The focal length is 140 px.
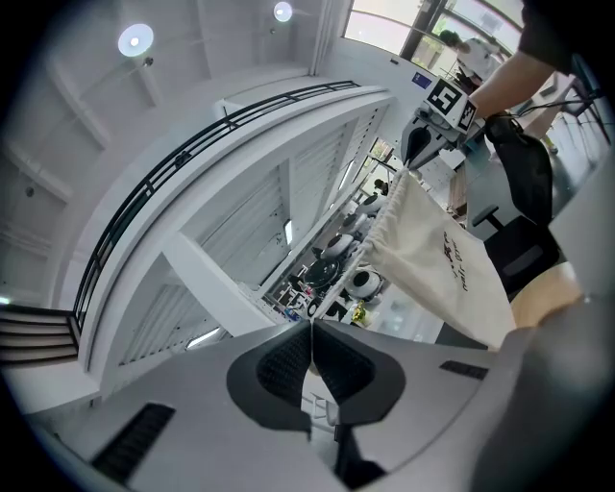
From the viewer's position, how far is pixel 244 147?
3.815ft

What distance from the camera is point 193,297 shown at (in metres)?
1.985

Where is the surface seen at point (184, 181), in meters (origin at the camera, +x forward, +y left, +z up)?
(0.911, 1.039, 0.552)

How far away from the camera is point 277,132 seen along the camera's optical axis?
1275mm

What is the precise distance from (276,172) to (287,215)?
1.129 m

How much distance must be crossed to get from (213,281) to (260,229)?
1904mm

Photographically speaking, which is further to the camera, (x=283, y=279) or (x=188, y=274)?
(x=283, y=279)

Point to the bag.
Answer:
(438,264)

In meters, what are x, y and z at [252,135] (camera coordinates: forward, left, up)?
(1.165, 0.571, 1.105)

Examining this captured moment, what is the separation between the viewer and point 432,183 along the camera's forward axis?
3.254 meters

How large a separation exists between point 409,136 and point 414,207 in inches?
6.19

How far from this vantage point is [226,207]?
4.015 feet

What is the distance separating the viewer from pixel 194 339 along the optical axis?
2.039 m

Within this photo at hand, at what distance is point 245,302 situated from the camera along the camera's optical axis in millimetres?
871

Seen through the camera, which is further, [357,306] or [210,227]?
[210,227]

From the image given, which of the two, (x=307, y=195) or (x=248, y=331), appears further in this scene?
(x=307, y=195)

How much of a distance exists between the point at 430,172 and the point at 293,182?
12.694 ft

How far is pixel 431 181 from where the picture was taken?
323.4 centimetres
